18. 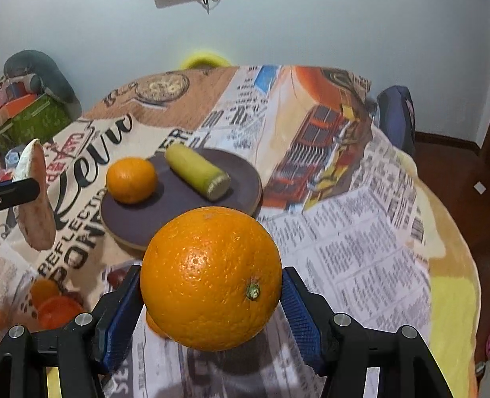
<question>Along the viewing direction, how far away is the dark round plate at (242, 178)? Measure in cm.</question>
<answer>30</answer>
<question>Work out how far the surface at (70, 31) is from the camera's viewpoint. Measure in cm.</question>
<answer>93</answer>
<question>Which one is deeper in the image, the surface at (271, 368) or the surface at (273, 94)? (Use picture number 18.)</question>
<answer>surface at (273, 94)</answer>
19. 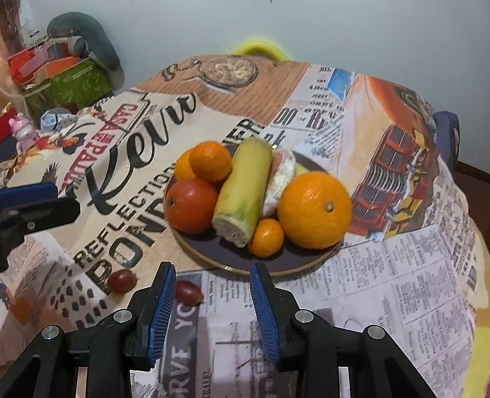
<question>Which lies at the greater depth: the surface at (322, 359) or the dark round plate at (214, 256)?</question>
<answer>dark round plate at (214, 256)</answer>
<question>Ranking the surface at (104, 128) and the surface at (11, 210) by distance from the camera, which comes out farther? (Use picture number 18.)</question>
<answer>surface at (104, 128)</answer>
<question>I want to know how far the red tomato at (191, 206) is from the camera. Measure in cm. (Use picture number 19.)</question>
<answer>20</answer>
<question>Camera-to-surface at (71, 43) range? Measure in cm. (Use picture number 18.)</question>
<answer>99</answer>
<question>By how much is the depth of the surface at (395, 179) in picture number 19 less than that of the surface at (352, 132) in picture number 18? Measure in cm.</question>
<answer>9</answer>
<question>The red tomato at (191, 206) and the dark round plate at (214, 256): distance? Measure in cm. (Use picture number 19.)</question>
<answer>5</answer>
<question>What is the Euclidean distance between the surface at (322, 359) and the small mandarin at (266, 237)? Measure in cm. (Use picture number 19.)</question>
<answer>14</answer>
